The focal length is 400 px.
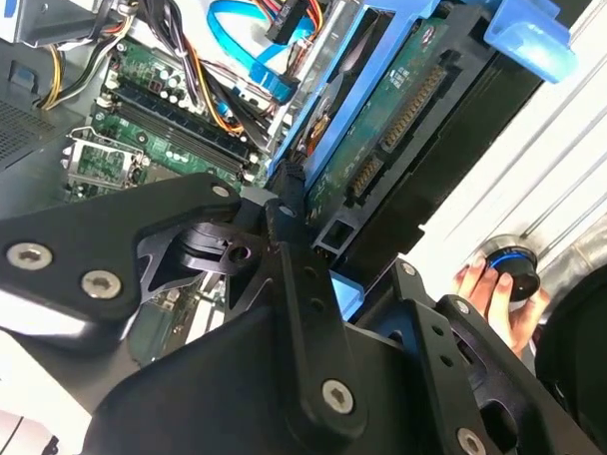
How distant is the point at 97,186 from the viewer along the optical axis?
418 millimetres

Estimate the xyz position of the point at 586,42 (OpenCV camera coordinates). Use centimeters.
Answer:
(25.9, -17.0, 36.1)

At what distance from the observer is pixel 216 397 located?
6.1 cm

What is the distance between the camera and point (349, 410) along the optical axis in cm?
6.2

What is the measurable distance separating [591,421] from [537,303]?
0.884 feet

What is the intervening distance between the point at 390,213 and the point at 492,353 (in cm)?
4.7

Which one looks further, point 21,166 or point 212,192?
point 21,166

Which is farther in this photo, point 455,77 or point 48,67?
point 48,67

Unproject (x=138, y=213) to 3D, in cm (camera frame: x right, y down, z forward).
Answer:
(-3.5, -0.3, 8.4)

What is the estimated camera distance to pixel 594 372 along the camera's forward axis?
598 mm

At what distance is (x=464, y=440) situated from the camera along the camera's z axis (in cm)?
6.7

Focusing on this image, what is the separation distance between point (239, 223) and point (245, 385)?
5.4cm

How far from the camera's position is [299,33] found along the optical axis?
27.9cm

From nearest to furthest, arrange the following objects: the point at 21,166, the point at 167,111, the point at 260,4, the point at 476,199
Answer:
the point at 260,4 < the point at 21,166 < the point at 167,111 < the point at 476,199

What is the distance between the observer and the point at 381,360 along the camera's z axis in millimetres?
85

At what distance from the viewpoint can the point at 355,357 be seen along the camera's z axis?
0.082 metres

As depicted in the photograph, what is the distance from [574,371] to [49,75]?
81.0 centimetres

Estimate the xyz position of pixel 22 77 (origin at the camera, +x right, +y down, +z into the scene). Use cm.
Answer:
(-26.9, -14.4, 37.0)

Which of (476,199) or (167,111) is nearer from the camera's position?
(167,111)

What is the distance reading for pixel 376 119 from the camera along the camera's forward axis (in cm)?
11.9

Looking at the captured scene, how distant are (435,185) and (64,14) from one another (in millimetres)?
266

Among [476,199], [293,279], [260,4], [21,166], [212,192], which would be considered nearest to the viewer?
[293,279]

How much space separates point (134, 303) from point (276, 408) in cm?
2.9
